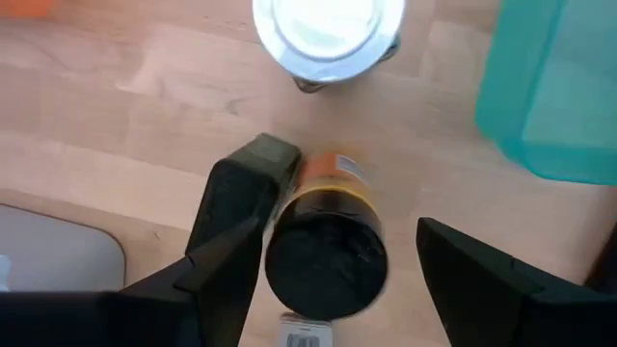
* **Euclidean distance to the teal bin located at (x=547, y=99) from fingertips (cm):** 16.8
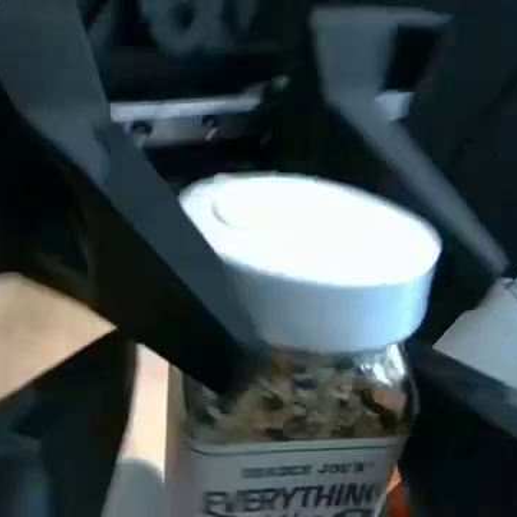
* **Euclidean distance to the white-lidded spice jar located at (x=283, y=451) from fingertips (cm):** 3.3
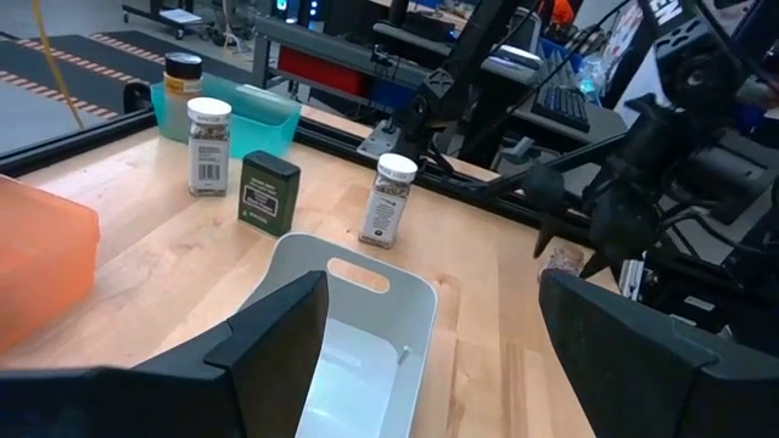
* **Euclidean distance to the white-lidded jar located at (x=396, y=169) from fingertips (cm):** 33.3
